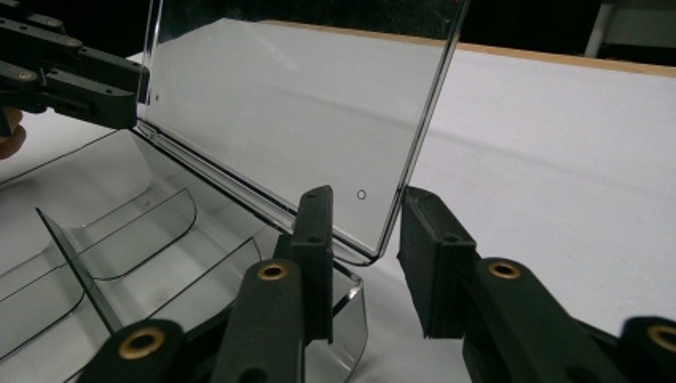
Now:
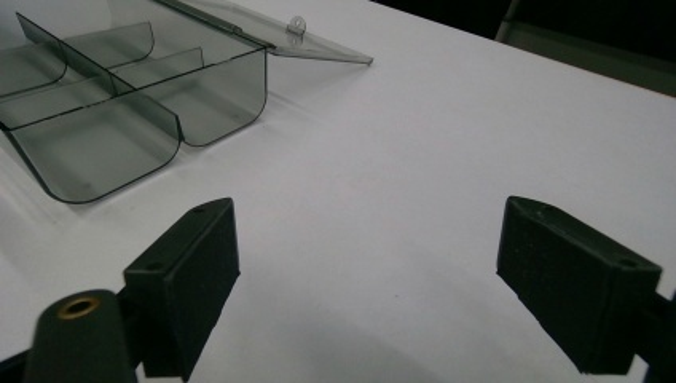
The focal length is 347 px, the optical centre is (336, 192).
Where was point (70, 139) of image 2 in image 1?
out of view
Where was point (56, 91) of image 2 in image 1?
[73, 334]
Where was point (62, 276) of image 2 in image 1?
out of view
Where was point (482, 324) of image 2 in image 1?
out of view
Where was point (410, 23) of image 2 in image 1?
[533, 76]
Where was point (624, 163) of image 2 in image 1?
out of view
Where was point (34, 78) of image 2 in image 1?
[47, 317]
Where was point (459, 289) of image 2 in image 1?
out of view
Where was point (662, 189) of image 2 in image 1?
out of view
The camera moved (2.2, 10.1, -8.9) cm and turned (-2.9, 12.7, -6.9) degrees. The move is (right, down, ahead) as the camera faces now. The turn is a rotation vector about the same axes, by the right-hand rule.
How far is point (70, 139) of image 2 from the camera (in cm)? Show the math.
In image 1: out of view, so can't triangulate
Depth ≈ 13.3 cm
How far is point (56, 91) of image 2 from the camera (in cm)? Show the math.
In image 1: (73, 334)
Lens distortion: small
Without the rotation = (73, 334) rotated by (2.9, -12.7, 6.9) degrees = (-87, 300)
Shift in y = 300 - 91 = 209 px
Pixels from centre = 300 - 192 = 108 px
Depth = (focal length · move down - pixels from centre · move ahead) / shift = (347 · 10.1 - 108 · (-8.9)) / 209 = (3504.7 - (-961.2)) / 209 = 4465.9 / 209 = 21.4 cm
